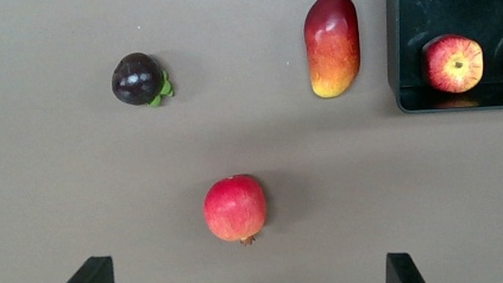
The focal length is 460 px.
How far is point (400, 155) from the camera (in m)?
0.59
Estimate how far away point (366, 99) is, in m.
0.58
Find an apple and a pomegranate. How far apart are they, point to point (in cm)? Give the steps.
Apple: at (453, 64), depth ≈ 50.9 cm
Pomegranate: at (234, 209), depth ≈ 54.3 cm
Difference in the image plane ≈ 29.8 cm
Depth difference = 54.3 − 50.9 = 3.4 cm
Straight-line distance = √(difference in the image plane² + depth difference²) = √(29.8² + 3.4²) = 30.0 cm
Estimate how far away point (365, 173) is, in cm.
59.7
